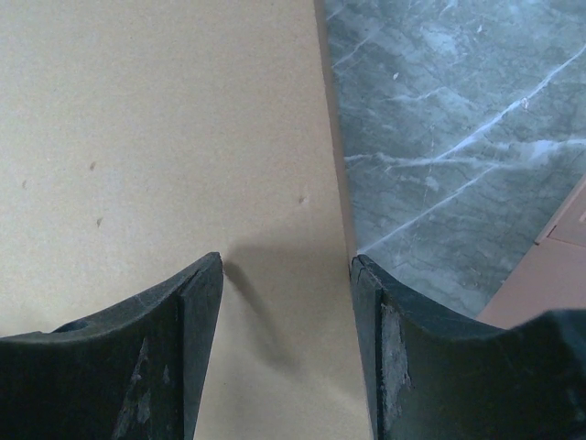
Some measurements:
* **est. distance the surface at column 293, row 304 to the surface at column 301, row 395 (meters):** 0.040
* **the surface at column 286, row 74-the surface at column 460, row 69 closer to camera:** surface at column 286, row 74
* **range to the surface at column 293, row 304 (meters):** 0.151
* **the surface at column 301, row 395 distance from viewpoint (meters):** 0.154
